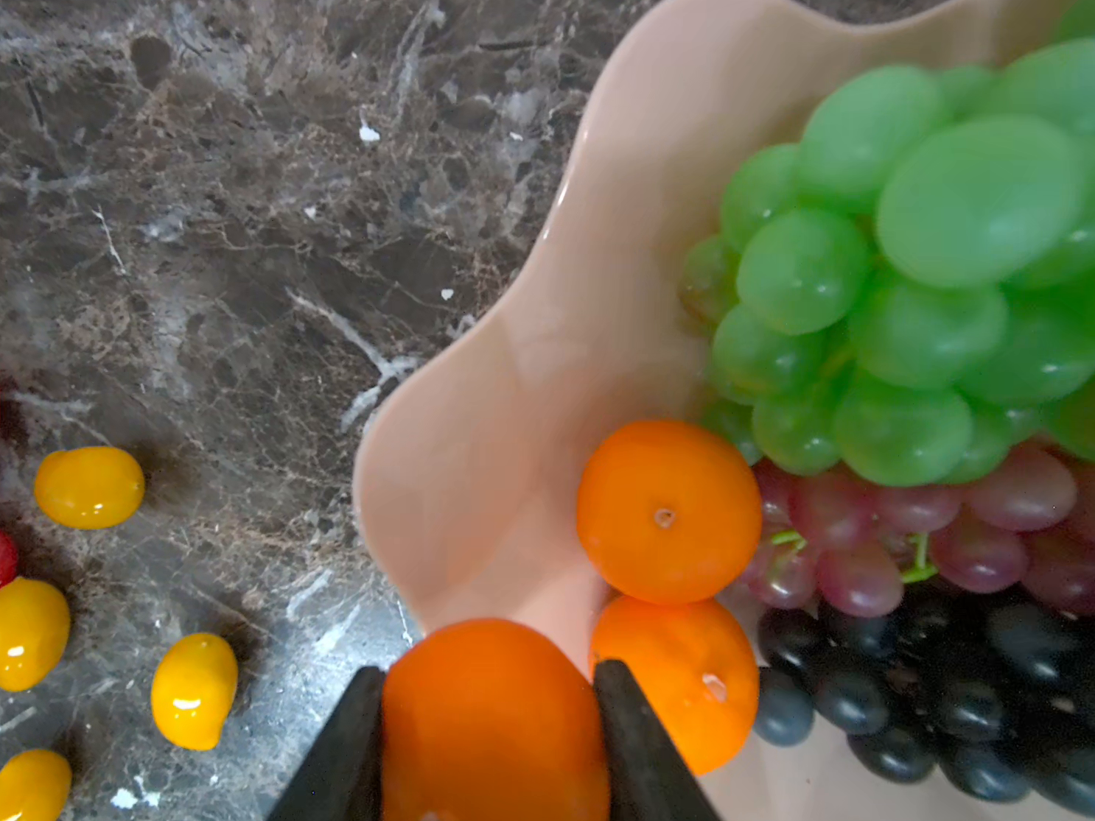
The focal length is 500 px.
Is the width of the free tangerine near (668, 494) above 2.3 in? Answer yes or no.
no
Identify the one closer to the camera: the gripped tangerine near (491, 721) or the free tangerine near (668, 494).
gripped tangerine
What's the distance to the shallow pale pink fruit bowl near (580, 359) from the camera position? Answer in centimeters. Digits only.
12.5
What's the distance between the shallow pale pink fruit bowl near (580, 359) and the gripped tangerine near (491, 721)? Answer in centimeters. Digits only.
7.8
